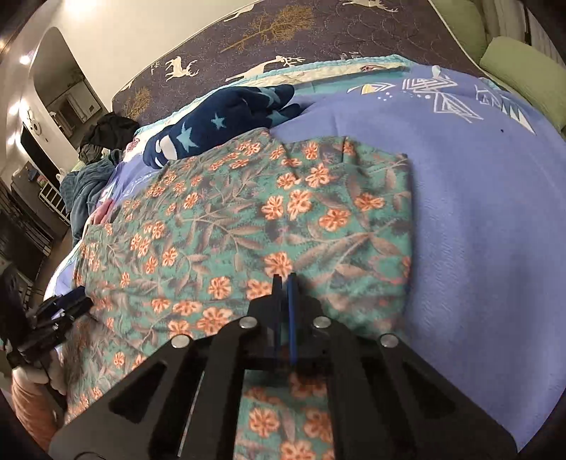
I want to know how far the surface at (252,63) is from the camera. In centimeters, please. Round it. Don't use digits.
Sixty-nine centimetres
how much behind the surface at (451,261) is the surface at (212,265)
In centimeters, please. Round it. Don't use digits.
Five centimetres
How far is the surface at (249,309) from where the picture was taken? In centimeters, please. Round it. Don't use digits.
Nine centimetres
Report the depth value at the surface at (456,265). In centimeters, please. Round it. Don't use digits.
Nine centimetres
Is the surface at (130,131) or the surface at (257,251) the nearer one?
The surface at (257,251)
need distance the surface at (130,131) to the surface at (252,63)
In centimeters, please. Round it. Don't use digits.
Seventy-five centimetres
what is distance between the surface at (451,261) and the surface at (257,251)
In centimeters, please. Round it. Don't use digits.
Twelve centimetres
